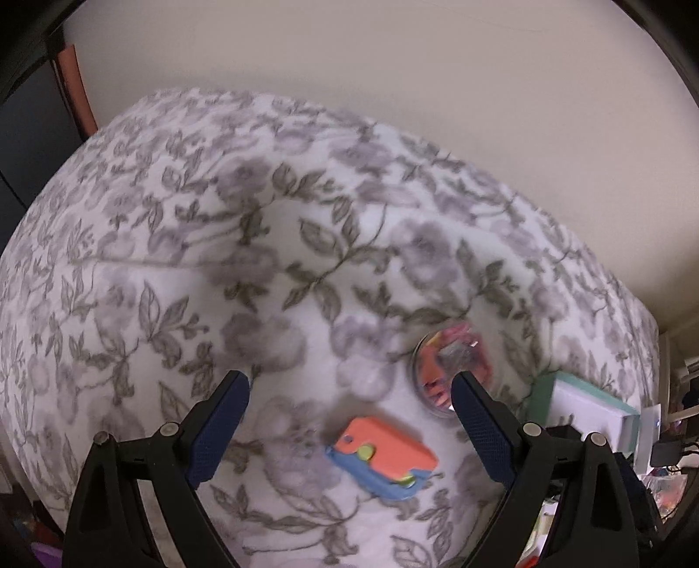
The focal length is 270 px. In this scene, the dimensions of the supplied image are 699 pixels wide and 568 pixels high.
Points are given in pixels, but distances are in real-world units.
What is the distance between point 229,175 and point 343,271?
6.91 inches

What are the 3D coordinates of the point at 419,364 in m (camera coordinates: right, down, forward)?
(0.049, 0.044, 0.177)

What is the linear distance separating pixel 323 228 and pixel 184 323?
0.485ft

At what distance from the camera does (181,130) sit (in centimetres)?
29.0

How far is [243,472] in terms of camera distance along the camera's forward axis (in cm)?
15.4

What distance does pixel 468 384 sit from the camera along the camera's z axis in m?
0.098

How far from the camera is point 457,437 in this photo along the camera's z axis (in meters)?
0.180

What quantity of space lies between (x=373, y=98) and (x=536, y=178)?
0.257m

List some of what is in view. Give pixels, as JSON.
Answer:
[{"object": "teal box", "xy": [580, 397]}]

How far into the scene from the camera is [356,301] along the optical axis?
213 millimetres

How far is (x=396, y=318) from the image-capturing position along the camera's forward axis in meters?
0.212

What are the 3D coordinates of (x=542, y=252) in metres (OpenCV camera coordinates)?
(0.239, -0.059, 0.264)

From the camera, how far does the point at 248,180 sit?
0.835ft

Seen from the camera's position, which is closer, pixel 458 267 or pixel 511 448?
pixel 511 448

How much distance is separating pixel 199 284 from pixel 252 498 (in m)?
0.176

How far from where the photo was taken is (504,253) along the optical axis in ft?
0.823

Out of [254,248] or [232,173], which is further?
[232,173]

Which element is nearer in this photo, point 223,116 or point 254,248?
point 254,248
